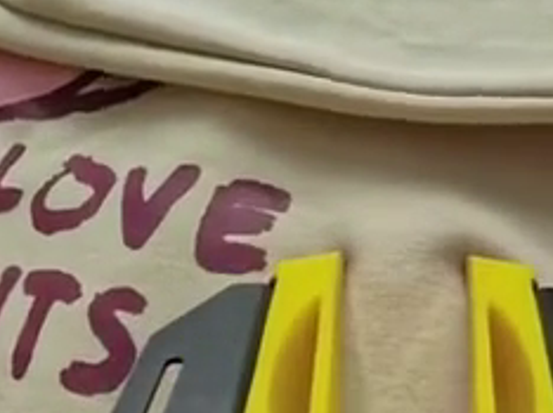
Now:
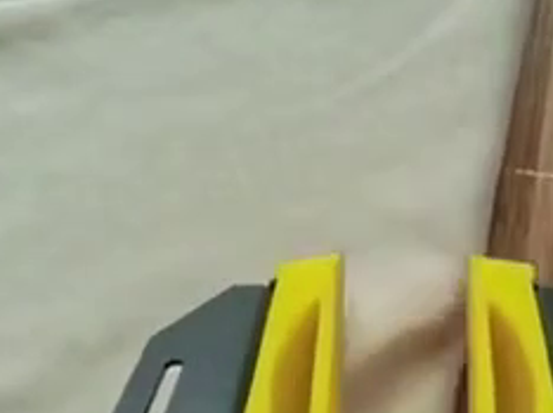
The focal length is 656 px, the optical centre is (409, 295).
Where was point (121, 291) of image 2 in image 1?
out of view
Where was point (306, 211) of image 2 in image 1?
out of view
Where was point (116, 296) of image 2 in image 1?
out of view
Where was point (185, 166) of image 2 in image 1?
out of view
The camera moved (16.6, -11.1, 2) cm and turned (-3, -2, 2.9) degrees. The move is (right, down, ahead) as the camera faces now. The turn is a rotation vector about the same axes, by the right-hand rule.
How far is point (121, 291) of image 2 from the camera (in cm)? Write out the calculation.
Same point in image 1: out of view, so can't triangulate
Estimated depth: about 17.5 cm
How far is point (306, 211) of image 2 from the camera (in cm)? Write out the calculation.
Same point in image 1: out of view, so can't triangulate
Estimated depth: about 18.2 cm
